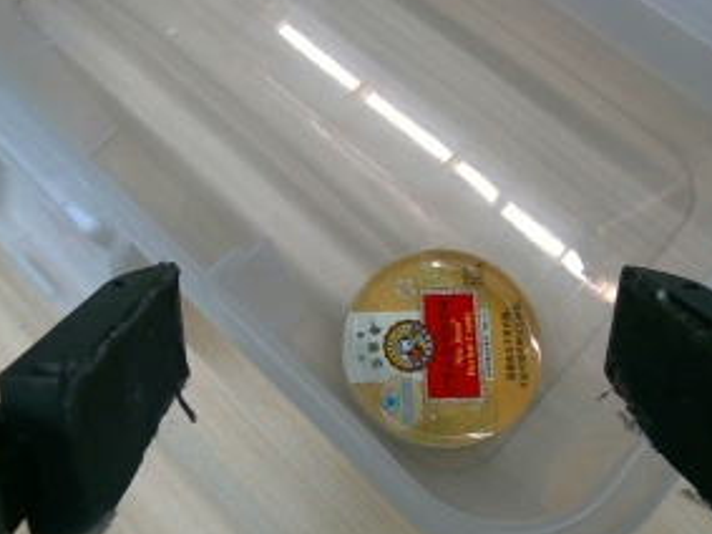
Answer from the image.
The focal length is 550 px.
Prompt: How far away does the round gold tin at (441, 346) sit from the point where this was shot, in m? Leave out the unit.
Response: 0.189

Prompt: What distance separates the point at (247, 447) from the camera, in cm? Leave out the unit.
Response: 21.0

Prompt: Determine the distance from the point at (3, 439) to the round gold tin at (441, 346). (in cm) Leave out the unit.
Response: 14.4

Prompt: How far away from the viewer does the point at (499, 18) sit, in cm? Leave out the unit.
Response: 26.0

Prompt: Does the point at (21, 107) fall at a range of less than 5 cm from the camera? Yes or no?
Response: No.

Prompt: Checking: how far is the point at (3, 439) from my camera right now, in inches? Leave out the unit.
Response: 2.5

